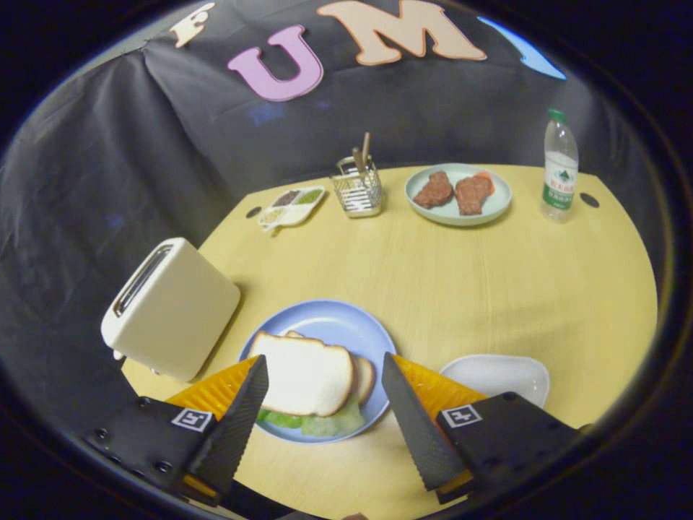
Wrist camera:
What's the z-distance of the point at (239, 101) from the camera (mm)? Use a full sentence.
The point at (239, 101) lies at roughly 554 millimetres from the camera.
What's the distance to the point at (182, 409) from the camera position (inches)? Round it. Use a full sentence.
Seen from the camera, the point at (182, 409) lies at a depth of 2 inches.
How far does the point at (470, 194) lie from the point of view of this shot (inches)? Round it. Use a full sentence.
The range from the camera to the point at (470, 194) is 15 inches.
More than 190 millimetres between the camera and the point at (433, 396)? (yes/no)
No.
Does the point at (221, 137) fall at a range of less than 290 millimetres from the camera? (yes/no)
No.
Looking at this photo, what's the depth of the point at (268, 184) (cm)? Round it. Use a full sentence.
From where the picture was taken, the point at (268, 184) is about 83 centimetres away.
